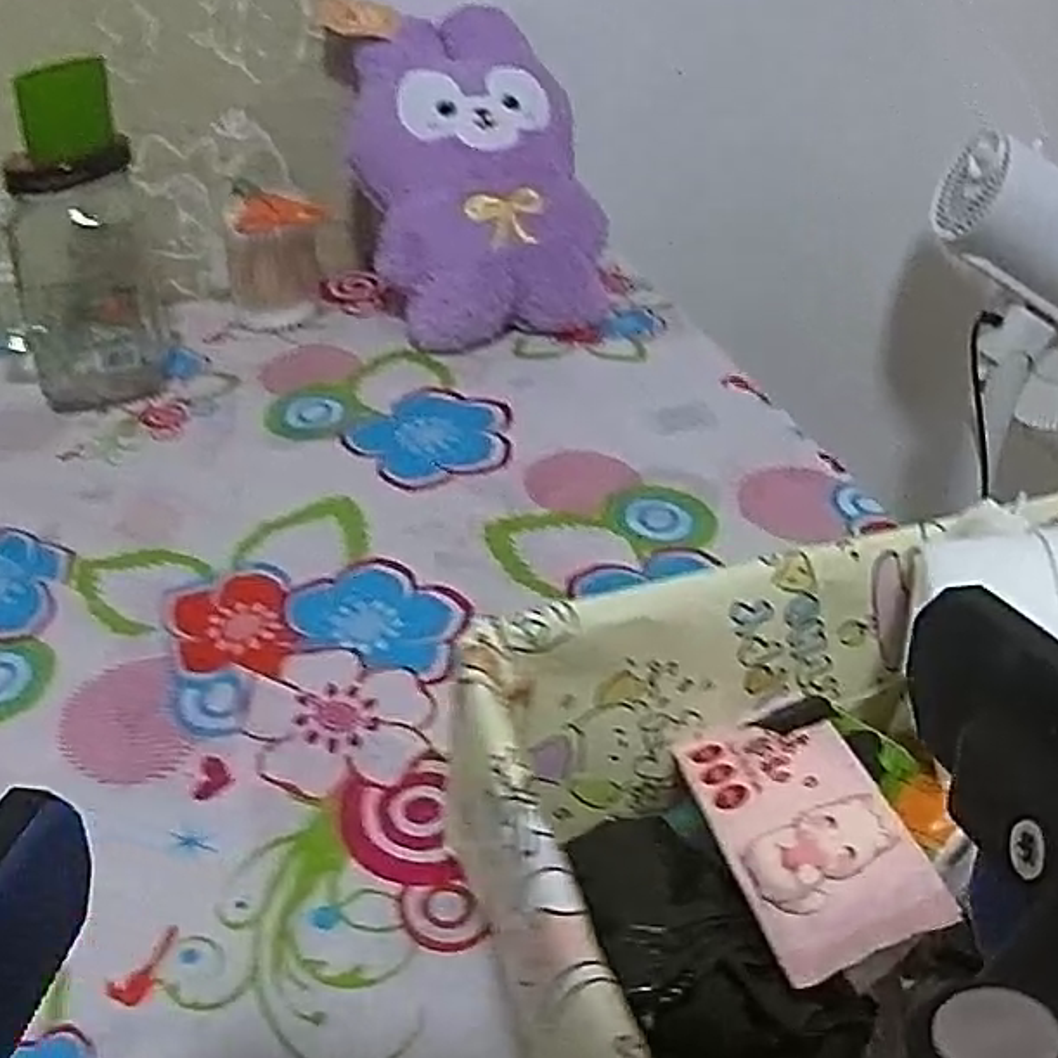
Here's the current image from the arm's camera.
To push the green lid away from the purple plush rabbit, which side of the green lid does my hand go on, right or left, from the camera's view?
right

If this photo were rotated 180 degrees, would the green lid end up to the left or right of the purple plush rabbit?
right

